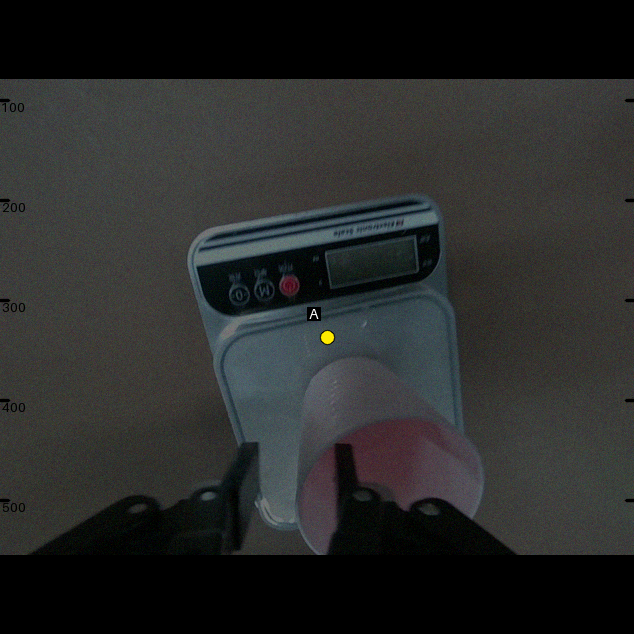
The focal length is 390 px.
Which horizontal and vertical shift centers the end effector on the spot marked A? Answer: 15 mm right, then 47 mm up
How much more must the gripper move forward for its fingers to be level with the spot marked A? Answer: 66 mm
